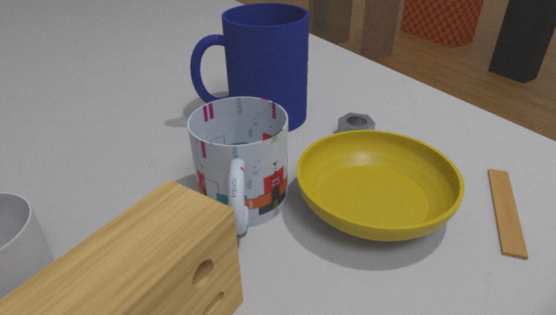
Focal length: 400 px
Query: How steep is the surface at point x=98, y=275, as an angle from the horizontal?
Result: About 0°.
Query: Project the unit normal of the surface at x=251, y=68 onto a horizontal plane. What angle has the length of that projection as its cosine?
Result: About 0°.
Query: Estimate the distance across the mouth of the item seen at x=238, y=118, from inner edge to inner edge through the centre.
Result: About 70 millimetres.
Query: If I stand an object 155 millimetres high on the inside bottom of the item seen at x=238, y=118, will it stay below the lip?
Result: No.
